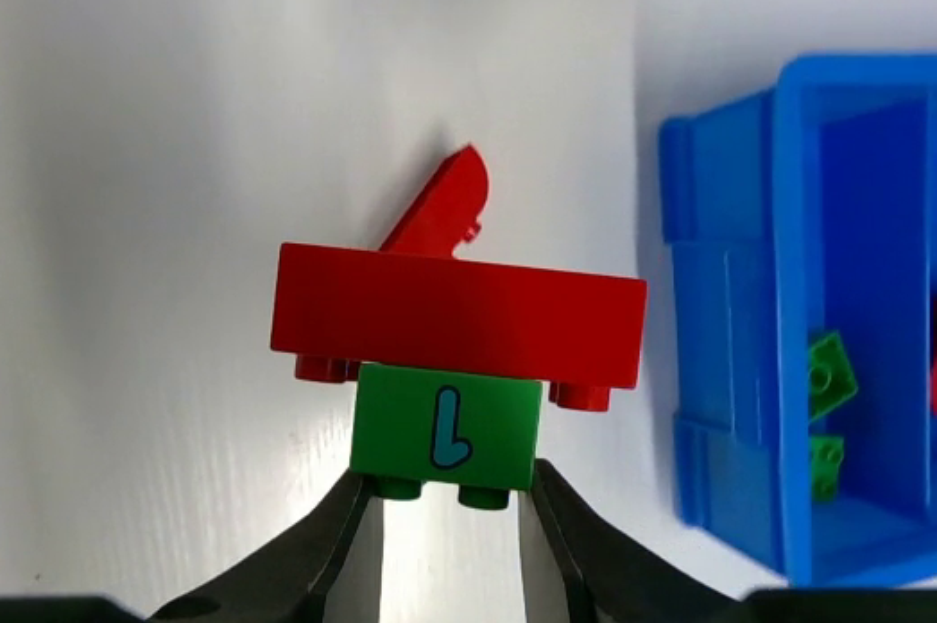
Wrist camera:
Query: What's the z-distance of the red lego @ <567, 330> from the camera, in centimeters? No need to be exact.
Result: Roughly 12 centimeters.
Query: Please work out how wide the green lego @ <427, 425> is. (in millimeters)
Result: Roughly 19 millimeters.
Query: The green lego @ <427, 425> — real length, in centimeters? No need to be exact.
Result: Probably 3 centimeters.
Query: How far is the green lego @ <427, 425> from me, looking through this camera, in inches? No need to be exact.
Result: The green lego @ <427, 425> sits about 5 inches away.
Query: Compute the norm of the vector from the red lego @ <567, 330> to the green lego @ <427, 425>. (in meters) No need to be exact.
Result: About 0.03 meters.
